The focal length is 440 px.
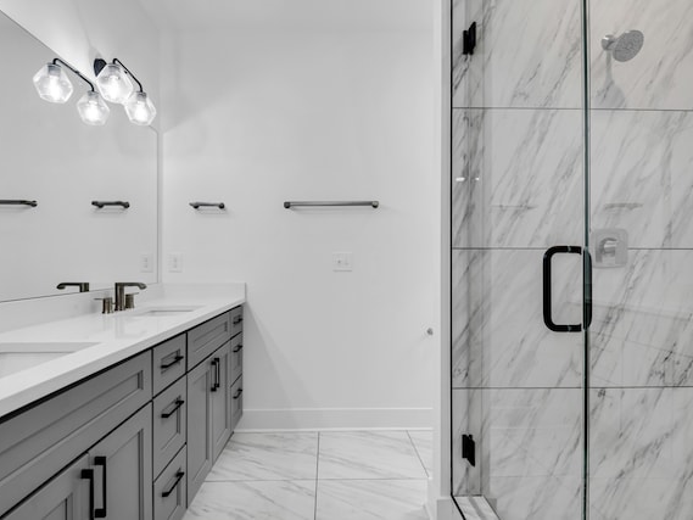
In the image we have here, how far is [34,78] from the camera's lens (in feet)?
5.37

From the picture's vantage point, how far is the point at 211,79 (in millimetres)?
2695

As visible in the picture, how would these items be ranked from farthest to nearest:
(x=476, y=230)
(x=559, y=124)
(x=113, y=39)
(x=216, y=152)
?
1. (x=216, y=152)
2. (x=113, y=39)
3. (x=476, y=230)
4. (x=559, y=124)

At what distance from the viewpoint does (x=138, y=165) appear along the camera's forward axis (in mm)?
2455

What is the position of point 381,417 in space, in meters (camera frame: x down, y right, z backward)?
(0.96, 0.21, -2.71)

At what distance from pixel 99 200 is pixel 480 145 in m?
1.78

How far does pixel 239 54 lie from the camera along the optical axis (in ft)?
8.87

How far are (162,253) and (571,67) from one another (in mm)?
2371

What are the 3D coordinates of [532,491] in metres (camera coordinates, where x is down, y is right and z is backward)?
(0.67, 0.54, -1.29)

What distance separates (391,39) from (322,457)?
2.47m

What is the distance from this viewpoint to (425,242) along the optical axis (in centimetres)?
274

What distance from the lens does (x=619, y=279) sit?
962mm

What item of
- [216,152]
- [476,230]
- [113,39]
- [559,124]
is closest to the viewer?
[559,124]

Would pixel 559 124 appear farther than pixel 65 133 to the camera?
No

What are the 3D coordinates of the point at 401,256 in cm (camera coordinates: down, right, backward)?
(-2, 34, -274)

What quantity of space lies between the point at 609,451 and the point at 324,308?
1.88m

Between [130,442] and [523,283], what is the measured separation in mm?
1228

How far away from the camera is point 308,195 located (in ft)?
8.89

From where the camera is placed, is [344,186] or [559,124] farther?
[344,186]

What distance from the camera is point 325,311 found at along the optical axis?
2.73 m

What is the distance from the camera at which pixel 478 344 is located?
163cm

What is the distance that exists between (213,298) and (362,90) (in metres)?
1.57

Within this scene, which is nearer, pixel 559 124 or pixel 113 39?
pixel 559 124
